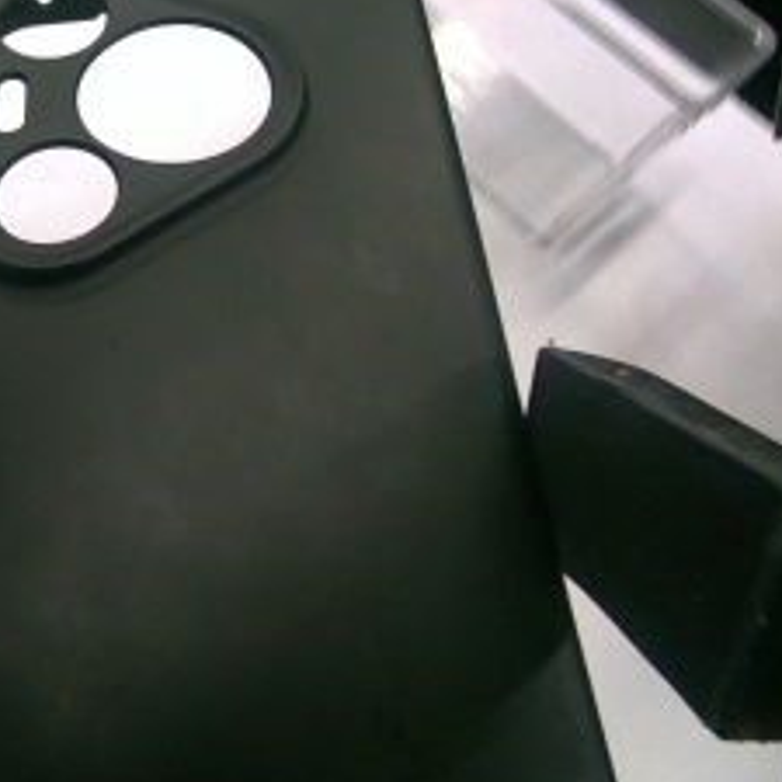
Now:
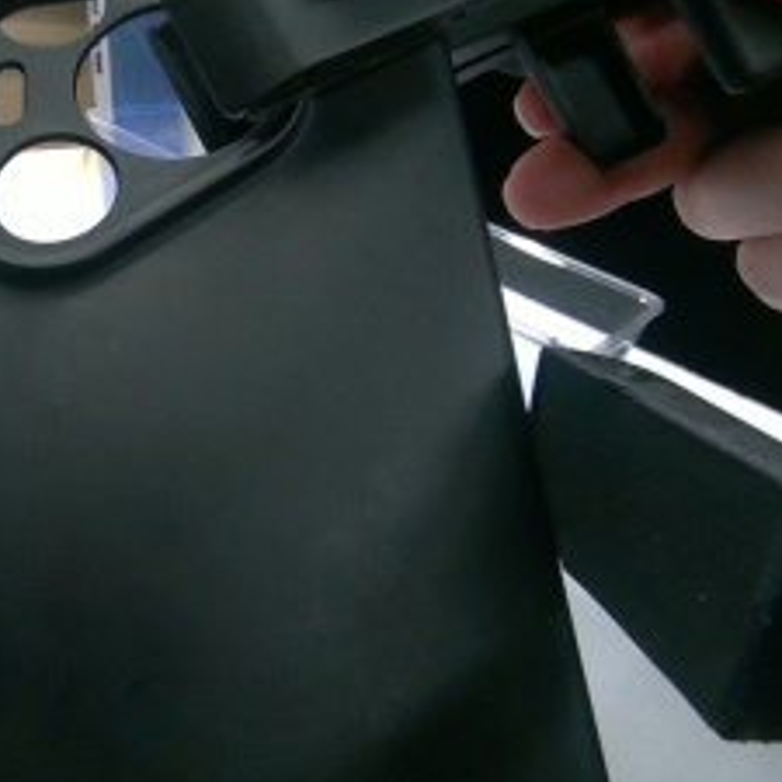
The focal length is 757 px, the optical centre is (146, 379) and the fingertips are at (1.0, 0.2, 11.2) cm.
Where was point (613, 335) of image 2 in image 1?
[714, 81]
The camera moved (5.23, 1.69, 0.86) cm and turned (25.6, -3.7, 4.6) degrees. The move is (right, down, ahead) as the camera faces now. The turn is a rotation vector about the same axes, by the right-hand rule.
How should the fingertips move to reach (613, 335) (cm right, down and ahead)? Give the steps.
Match in image 1: (714, 81)
Lens distortion: small
Without the rotation = (714, 81) rotated by (-25.6, 3.7, -4.6) degrees = (731, 384)
Parallax in x = 731 - 613 = 118 px
Pixels from centre = 731 - 146 = 585 px
Depth = (focal length * move right - pixels from centre * move ahead) / parallax = (757 * 5.23 - 585 * 0.86) / 118 = (3959.11 - 503.1) / 118 = 3456.01 / 118 = 29.3 cm
Right of the camera = (x - centre x) * depth / focal length = (613 - 146) * 29.3 / 757 = 18.1 cm
Down from the camera = (y - centre y) * depth / focal length = (335 - 379) * 29.3 / 757 = -1.7 cm
From the fingertips = (right, down, depth) - fingertips = (18.1, -1.7, 29.3) - (1.0, 0.2, 11.2) = (17.1, -1.9, 18.1) cm
Between the fingers? no
